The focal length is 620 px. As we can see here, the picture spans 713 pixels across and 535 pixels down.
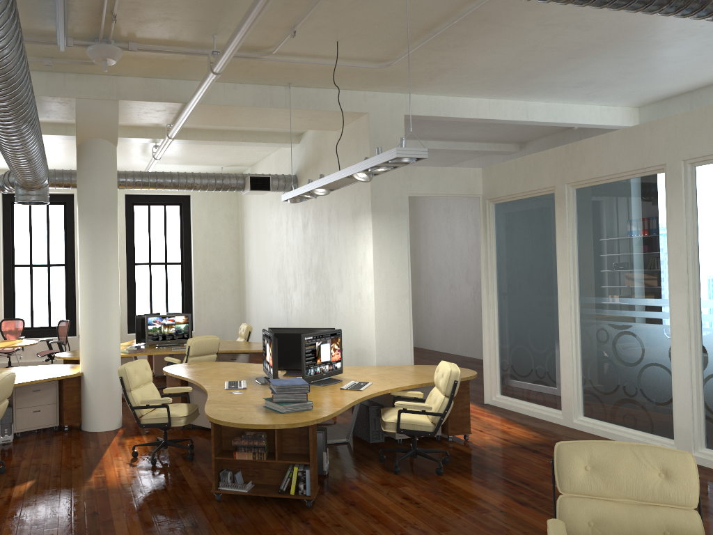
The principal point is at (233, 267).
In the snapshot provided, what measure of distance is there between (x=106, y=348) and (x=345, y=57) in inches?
180

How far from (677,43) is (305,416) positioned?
613cm

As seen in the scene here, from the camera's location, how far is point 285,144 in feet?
36.5

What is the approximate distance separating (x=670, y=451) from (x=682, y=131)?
14.4 ft

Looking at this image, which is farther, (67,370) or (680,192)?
(67,370)

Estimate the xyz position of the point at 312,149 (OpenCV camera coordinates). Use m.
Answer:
(1.36, -2.01, 10.50)

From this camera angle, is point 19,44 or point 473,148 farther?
point 473,148

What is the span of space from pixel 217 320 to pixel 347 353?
6.07 metres

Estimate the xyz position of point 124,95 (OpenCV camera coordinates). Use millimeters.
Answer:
(-1354, -2143, 7678)

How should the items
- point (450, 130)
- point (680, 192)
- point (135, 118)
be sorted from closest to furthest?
1. point (680, 192)
2. point (135, 118)
3. point (450, 130)

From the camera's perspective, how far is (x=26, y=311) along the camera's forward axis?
2022 centimetres

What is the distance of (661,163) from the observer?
6.25m

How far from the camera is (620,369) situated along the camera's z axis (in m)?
6.85

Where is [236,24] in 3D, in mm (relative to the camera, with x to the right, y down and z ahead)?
(32, -2439, 6189)

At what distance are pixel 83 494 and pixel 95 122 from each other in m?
4.43

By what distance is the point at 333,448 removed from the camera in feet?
22.2

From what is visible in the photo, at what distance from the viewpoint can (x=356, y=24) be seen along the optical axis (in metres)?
6.27

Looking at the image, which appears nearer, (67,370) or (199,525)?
(199,525)

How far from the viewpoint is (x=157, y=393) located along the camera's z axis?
271 inches

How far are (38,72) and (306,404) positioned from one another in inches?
200

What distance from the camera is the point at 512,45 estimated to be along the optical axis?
22.8 feet

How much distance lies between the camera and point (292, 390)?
5302mm

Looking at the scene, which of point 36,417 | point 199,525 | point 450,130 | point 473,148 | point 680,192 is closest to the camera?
point 199,525
